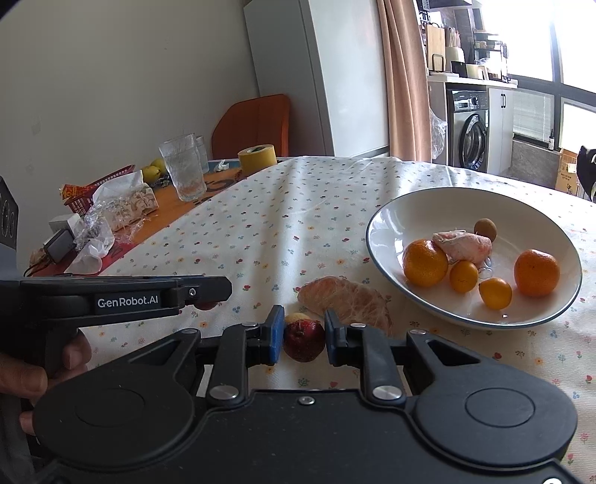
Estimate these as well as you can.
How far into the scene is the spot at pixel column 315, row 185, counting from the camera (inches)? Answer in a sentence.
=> Seen from the camera, the spot at pixel column 315, row 185 lies at a depth of 18.0 inches.
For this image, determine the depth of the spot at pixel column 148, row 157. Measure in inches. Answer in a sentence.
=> Seen from the camera, the spot at pixel column 148, row 157 lies at a depth of 43.3 inches.
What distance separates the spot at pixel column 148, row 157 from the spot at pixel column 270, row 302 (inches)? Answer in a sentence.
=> A string stretched from the spot at pixel column 148, row 157 to the spot at pixel column 270, row 302 would measure 47.6 inches.
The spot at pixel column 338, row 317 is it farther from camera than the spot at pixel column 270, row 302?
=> no
